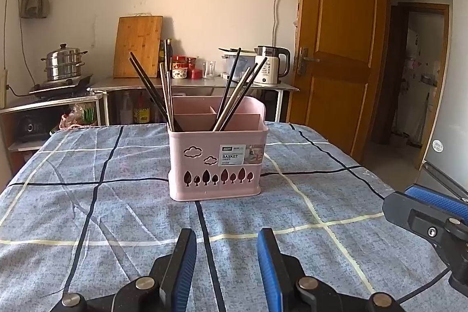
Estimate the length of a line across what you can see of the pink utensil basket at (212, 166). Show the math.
Actual span ~ 13.9 cm
Edge pixels: (169, 148), (264, 148)
Apparent span = 264 - 169 = 95 px
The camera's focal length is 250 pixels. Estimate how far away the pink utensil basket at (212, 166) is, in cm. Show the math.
Distance = focal length * actual span / apparent span = 250 * 13.9 / 95 = 36.6 cm
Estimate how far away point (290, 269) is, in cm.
8.9
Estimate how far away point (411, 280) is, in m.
0.235
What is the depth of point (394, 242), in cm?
30.1
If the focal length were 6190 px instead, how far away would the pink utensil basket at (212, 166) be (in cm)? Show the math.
Distance = focal length * actual span / apparent span = 6190 * 13.9 / 95 = 905.7 cm
